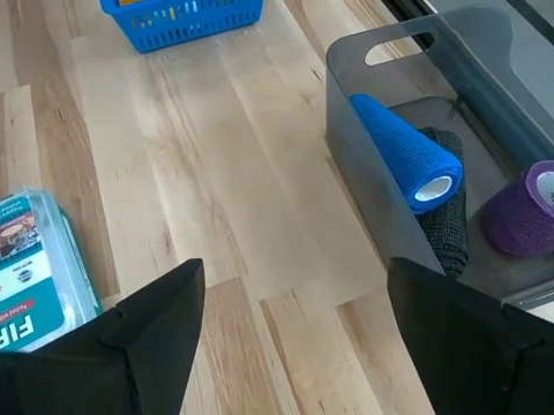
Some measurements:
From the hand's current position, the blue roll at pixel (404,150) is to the right.
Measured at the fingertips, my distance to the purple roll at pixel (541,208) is 7.5 in.
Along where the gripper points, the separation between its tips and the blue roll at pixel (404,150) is 5.1 in.
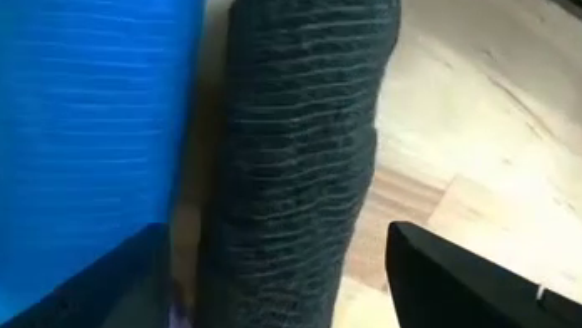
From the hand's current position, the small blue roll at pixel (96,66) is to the left.
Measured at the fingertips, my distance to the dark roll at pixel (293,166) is 0.6 in.
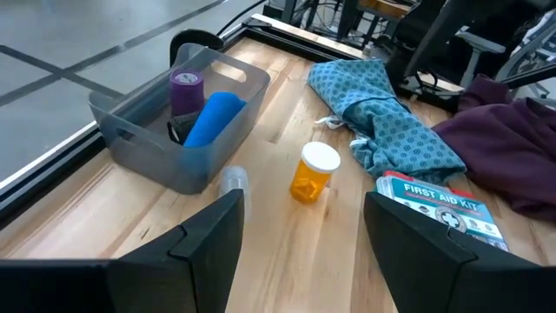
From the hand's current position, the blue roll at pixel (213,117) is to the left.
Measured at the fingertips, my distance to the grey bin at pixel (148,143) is 8.5 in.
